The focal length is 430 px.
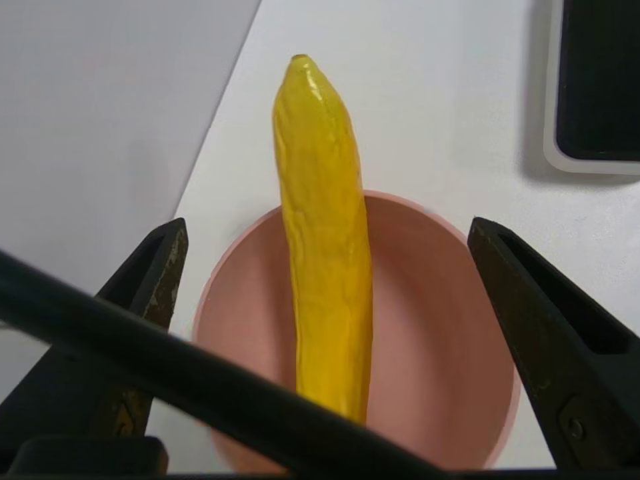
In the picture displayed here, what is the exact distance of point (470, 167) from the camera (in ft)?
0.892

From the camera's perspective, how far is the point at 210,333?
228mm

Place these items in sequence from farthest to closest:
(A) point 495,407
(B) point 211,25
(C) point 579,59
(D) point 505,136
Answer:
1. (B) point 211,25
2. (D) point 505,136
3. (C) point 579,59
4. (A) point 495,407

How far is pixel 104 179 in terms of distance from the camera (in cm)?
26.5

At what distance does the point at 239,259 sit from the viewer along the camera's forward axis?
0.234m

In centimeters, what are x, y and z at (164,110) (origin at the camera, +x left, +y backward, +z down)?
(10.8, -29.1, -9.0)

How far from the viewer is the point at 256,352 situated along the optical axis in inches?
9.83

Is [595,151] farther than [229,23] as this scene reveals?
No

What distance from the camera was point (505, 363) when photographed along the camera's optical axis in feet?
0.621

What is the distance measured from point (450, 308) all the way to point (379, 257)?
0.160 ft

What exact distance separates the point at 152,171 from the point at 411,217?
185 mm

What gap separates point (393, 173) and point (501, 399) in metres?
0.152

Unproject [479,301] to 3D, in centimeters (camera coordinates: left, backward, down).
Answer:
(-7.5, -20.9, 2.9)

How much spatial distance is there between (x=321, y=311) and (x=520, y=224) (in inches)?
5.38

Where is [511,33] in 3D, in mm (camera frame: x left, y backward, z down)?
(-123, -282, -133)

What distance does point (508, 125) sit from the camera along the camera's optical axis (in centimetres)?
27.1

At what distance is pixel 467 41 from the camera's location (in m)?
0.289

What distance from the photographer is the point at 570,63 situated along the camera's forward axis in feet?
0.783

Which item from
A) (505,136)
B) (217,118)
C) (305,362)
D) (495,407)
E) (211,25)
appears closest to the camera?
(495,407)

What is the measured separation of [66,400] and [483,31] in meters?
0.312

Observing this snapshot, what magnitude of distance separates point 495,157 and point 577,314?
0.197 metres

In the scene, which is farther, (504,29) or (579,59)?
(504,29)
